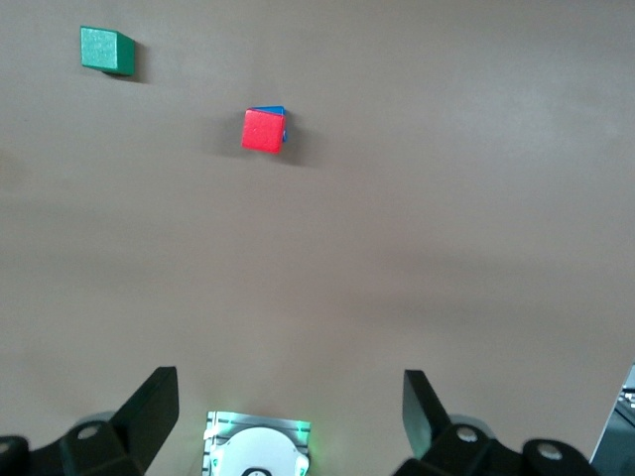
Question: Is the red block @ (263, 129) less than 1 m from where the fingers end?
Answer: yep

